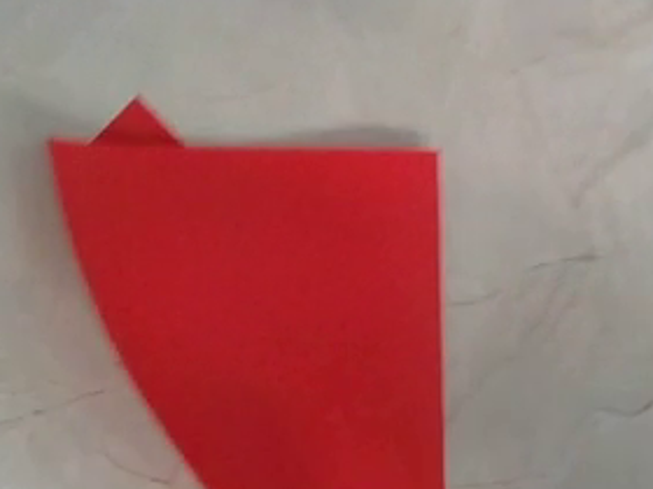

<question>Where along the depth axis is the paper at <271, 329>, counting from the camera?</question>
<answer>0.204 m</answer>
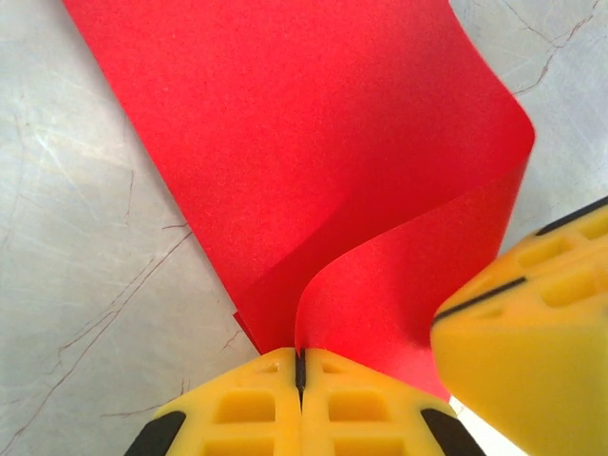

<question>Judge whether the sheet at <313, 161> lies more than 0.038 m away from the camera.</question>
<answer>Yes</answer>
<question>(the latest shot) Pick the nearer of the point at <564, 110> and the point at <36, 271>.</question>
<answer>The point at <36, 271></answer>
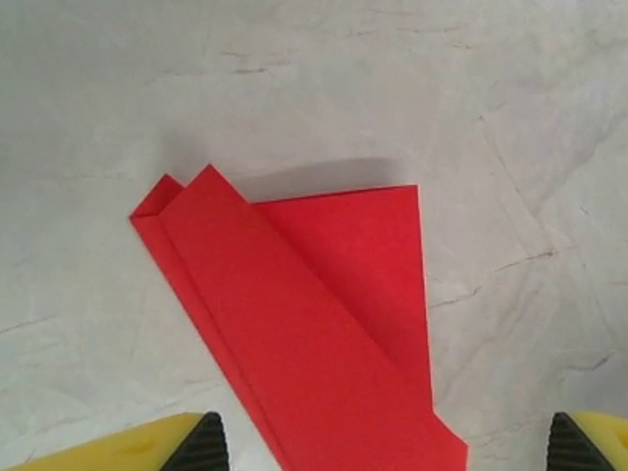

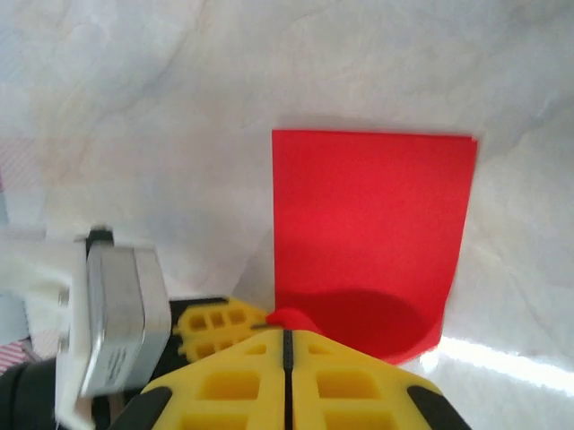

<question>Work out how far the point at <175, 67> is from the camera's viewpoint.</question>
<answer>0.237 m</answer>
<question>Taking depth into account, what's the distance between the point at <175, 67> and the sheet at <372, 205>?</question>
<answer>0.165 m</answer>
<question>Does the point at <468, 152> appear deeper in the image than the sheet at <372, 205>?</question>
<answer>No</answer>
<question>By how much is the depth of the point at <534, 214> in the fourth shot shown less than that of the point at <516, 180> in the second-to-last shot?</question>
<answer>0.083 m</answer>
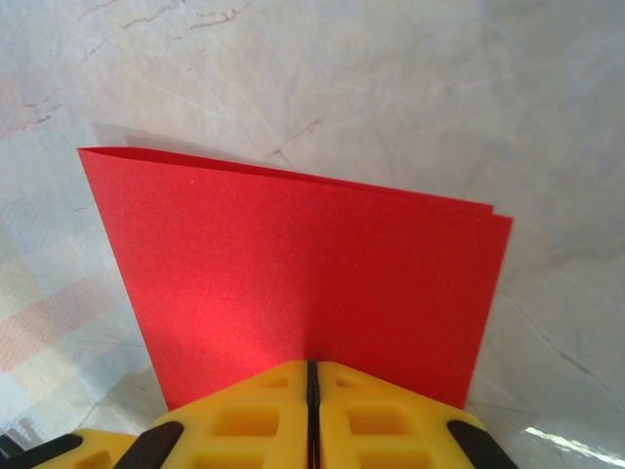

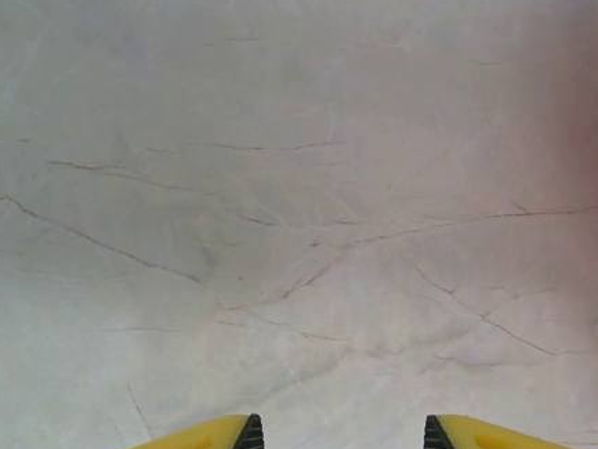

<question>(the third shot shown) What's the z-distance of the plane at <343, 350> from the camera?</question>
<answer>0.180 m</answer>
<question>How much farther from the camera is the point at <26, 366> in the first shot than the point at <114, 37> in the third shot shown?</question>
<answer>0.026 m</answer>
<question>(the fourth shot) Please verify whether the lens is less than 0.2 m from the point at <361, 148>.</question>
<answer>Yes</answer>
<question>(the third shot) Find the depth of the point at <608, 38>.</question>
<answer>0.225 m</answer>
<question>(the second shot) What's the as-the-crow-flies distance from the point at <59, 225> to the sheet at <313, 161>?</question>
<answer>0.058 m</answer>
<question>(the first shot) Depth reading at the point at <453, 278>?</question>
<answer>0.230 m</answer>
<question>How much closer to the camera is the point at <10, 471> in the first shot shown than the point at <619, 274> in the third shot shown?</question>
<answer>0.056 m</answer>
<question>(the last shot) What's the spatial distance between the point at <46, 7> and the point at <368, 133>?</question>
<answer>0.104 m</answer>
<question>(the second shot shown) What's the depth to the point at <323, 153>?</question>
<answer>0.094 m</answer>
